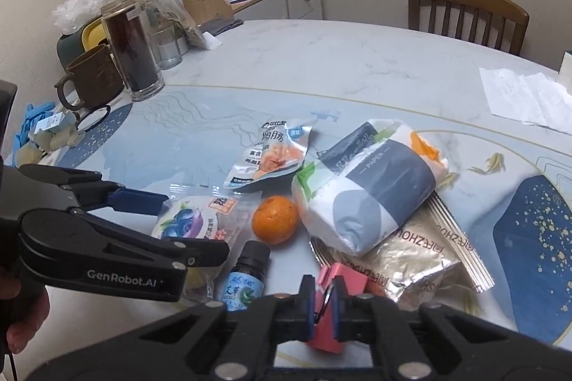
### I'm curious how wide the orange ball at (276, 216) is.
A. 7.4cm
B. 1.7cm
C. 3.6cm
C.

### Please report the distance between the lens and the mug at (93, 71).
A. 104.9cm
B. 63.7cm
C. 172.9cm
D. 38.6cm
D.

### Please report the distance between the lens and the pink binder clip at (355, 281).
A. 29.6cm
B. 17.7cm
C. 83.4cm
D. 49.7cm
B.

